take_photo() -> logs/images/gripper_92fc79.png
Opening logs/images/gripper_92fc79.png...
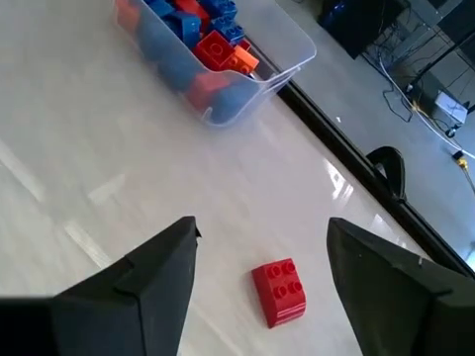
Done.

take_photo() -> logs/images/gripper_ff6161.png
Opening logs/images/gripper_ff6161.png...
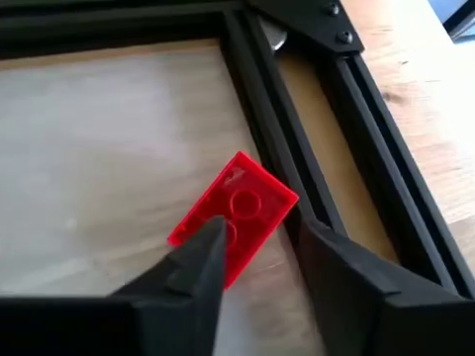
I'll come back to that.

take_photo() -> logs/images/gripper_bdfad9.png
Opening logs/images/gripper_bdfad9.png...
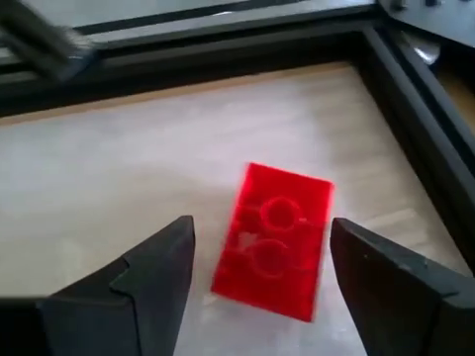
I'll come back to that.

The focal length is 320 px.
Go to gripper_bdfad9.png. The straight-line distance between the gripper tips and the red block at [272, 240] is 8 mm.
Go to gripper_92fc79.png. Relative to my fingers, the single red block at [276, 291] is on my right.
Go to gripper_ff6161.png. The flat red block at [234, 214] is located 24 mm from the end effector's fingertips.
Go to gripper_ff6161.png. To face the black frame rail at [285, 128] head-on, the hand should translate 17 mm to the right and 19 mm up.
